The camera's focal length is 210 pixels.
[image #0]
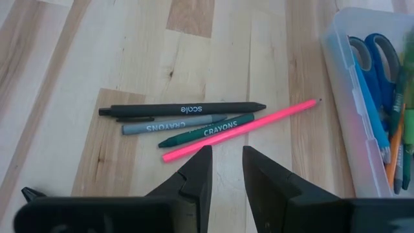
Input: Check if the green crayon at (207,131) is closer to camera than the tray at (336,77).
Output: Yes.
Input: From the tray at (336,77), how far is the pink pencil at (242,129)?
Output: 4.6 inches.
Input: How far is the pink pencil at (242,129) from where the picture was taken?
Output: 7.5 inches.
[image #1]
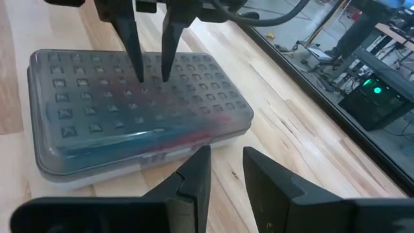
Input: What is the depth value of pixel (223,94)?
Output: 9.7 inches.
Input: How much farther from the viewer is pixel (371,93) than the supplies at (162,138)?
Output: 85.1 inches.
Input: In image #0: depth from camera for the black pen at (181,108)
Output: 7.1 inches.
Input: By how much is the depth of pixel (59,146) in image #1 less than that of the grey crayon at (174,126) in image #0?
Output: 1.4 inches.
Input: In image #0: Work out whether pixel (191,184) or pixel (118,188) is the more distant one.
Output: Pixel (118,188).
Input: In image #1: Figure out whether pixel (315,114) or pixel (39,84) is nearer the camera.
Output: Pixel (39,84).
